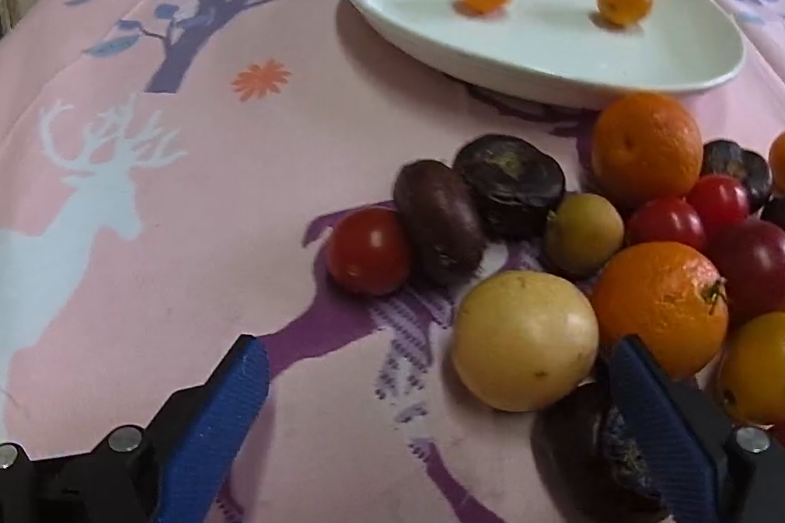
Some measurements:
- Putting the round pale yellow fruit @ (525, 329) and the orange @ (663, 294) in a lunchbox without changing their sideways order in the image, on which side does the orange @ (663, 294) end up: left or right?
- right
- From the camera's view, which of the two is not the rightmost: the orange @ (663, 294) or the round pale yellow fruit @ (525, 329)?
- the round pale yellow fruit
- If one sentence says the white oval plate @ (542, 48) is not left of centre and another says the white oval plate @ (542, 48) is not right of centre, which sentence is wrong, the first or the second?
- the second
